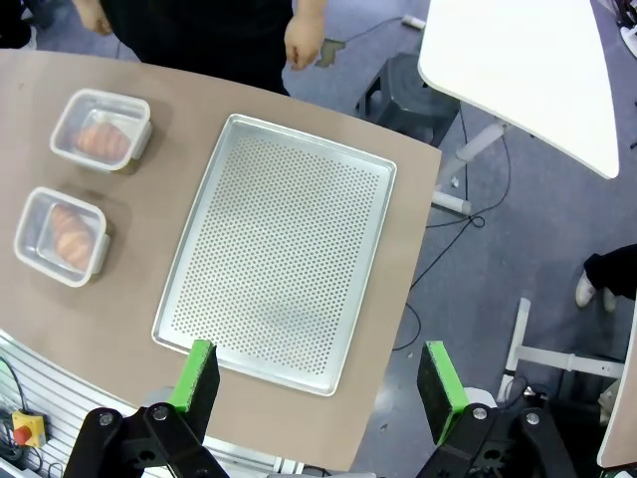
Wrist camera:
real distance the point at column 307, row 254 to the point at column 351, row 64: 142 centimeters.
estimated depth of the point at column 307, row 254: 58 centimeters.
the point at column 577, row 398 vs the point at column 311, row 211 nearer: The point at column 311, row 211.
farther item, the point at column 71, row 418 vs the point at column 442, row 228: The point at column 442, row 228.
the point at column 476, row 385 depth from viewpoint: 149 centimeters.
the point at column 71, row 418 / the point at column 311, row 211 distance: 71 centimeters.
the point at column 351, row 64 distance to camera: 164 centimeters.
